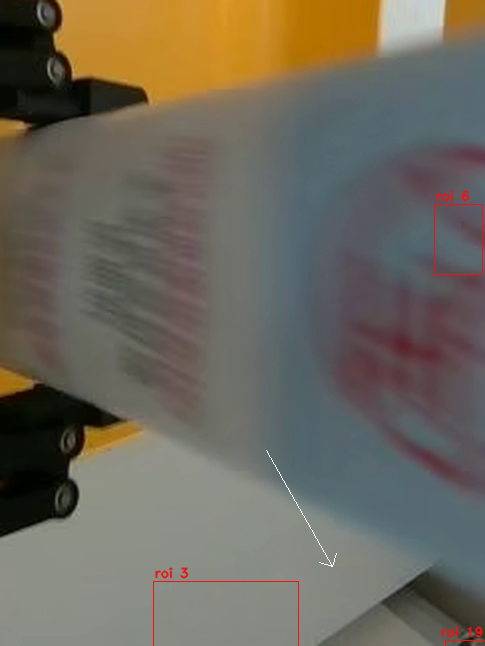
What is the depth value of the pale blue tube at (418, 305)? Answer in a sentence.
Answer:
Its depth is about 7.9 cm.
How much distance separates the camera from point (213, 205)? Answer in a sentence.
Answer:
That's 10.0 cm.
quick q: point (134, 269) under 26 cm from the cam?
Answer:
Yes.
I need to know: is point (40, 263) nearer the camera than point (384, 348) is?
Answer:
No.
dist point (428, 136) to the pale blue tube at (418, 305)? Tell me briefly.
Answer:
Close to 1.7 cm.
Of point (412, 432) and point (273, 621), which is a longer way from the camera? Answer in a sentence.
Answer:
My answer is point (273, 621).
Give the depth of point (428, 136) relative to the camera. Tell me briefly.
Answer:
Around 7.7 cm.
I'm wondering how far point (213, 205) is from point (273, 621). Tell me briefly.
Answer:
roughly 46.5 cm
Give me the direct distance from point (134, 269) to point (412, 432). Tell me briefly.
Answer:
Roughly 4.9 cm.
